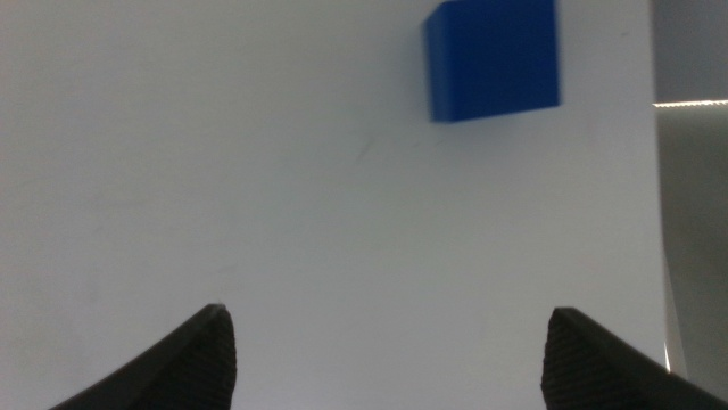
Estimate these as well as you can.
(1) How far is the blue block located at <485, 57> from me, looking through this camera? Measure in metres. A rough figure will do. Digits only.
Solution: 0.22
